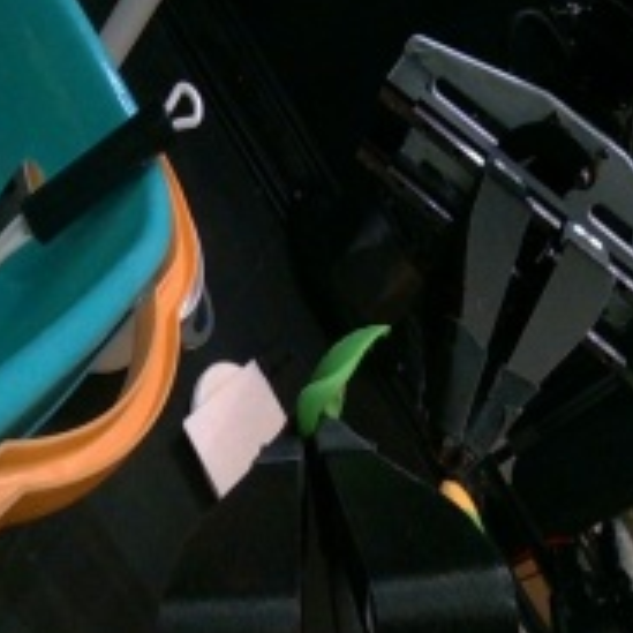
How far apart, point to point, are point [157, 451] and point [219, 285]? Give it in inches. Just about 5.9 in.
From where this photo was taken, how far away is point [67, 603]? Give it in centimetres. Depth: 26.0 cm.
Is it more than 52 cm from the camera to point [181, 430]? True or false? false
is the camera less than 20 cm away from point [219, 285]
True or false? false
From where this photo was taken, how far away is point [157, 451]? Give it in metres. The depth is 0.342 m.
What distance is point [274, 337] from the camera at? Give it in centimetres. It's about 49.4 cm away.
